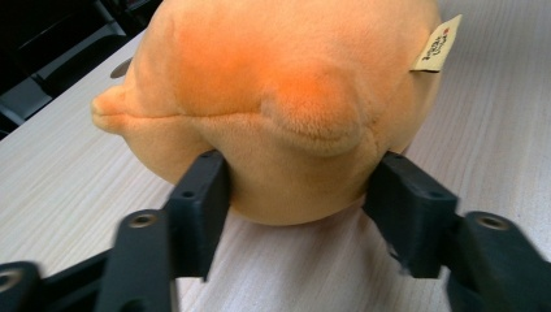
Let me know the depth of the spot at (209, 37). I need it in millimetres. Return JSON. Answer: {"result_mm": 77}
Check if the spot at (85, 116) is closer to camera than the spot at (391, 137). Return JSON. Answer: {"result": false}
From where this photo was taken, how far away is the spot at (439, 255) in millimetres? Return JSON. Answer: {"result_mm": 69}
